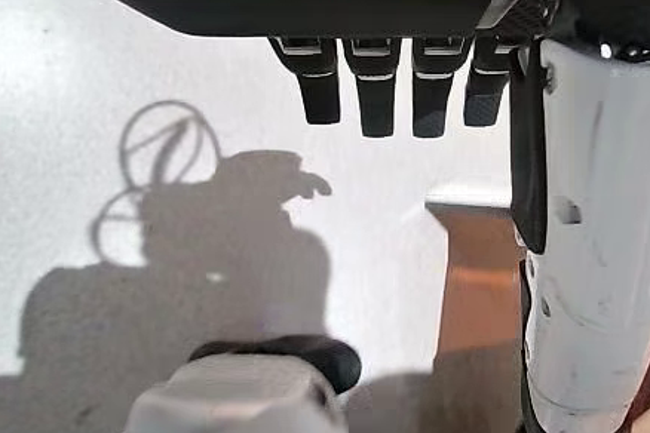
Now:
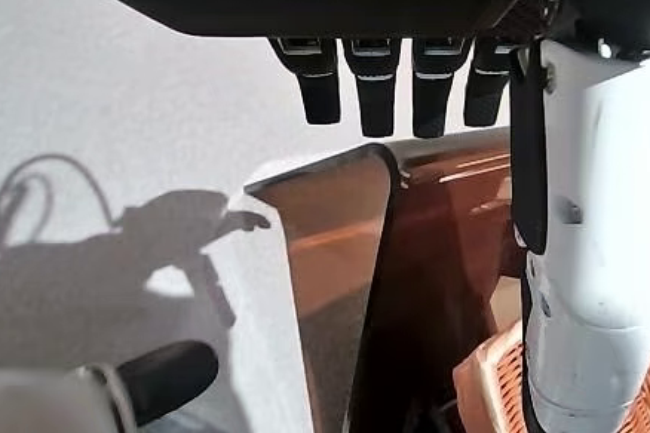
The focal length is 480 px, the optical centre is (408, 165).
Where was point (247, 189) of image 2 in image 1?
[431, 199]
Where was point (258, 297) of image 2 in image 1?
[411, 306]
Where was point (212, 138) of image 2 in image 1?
[414, 142]
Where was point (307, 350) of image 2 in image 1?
[440, 377]
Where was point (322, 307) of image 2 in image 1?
[465, 339]
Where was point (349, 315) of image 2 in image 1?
[487, 357]
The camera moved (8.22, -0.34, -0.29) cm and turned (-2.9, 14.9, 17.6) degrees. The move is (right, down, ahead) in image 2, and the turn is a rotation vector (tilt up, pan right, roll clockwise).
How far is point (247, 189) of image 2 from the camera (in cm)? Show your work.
Same point in image 1: (431, 199)
Lens distortion: small
With the camera's turn undone = (431, 199) rotated by (2.9, -14.9, -17.6) degrees = (312, 186)
Parallax in x = 312 - 247 = 65 px
Pixels from centre = 312 - 408 = -96 px
Depth = (focal length × move right - pixels from centre × move ahead) / parallax = (480 × 8.22 - (-96) × (-0.29)) / 65 = (3945.6 - 27.84) / 65 = 3917.76 / 65 = 60.3 cm
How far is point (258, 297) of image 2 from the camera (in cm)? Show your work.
Same point in image 1: (411, 306)
Lens distortion: small
With the camera's turn undone = (411, 306) rotated by (2.9, -14.9, -17.6) degrees = (326, 295)
Parallax in x = 326 - 258 = 68 px
Pixels from centre = 326 - 408 = -82 px
Depth = (focal length × move right - pixels from centre × move ahead) / parallax = (480 × 8.22 - (-82) × (-0.29)) / 68 = (3945.6 - 23.78) / 68 = 3921.82 / 68 = 57.7 cm
